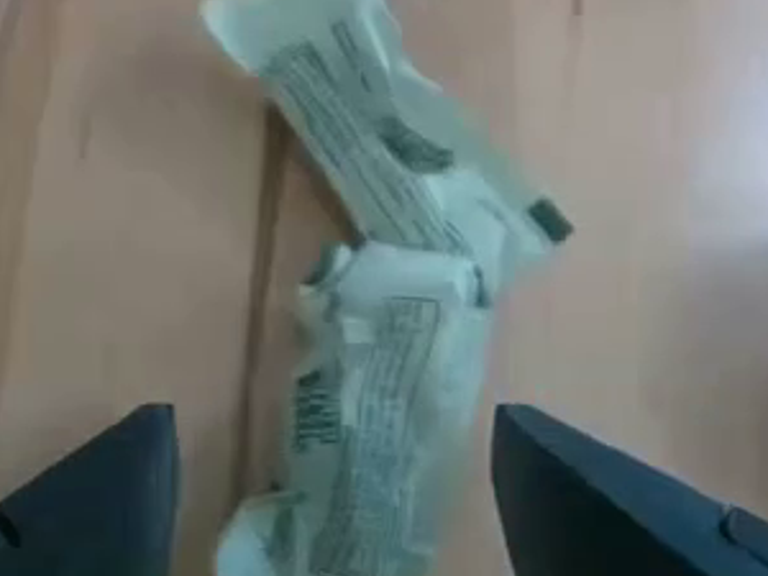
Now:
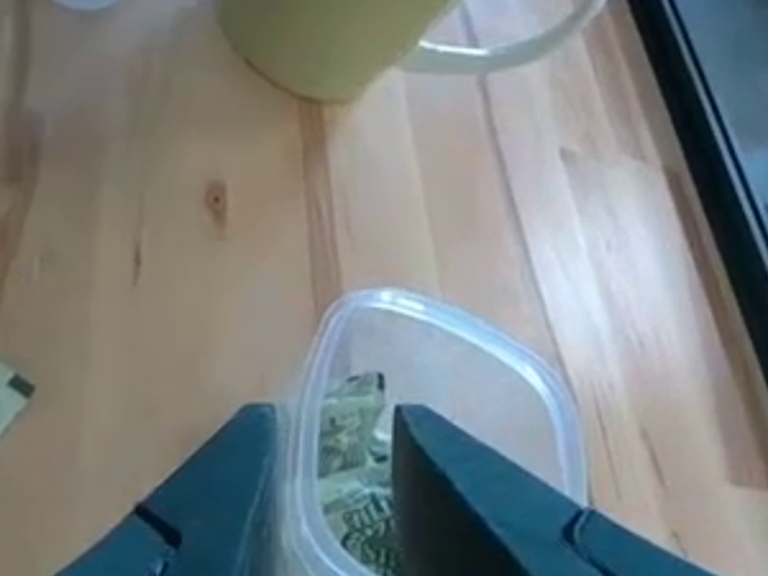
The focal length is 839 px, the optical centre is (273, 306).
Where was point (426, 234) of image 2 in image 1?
out of view
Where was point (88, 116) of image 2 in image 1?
out of view
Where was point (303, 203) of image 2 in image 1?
out of view
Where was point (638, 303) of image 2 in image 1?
out of view
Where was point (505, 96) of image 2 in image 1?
out of view
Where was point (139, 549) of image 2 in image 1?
on the gripper
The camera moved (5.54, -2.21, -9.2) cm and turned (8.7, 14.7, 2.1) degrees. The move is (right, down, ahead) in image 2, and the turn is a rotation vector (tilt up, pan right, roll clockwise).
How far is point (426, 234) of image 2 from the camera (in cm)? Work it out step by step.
Same point in image 1: out of view, so can't triangulate
Estimated depth ~ 32.8 cm
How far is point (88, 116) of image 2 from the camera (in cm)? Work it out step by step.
Same point in image 1: out of view, so can't triangulate
Estimated depth ~ 28.0 cm
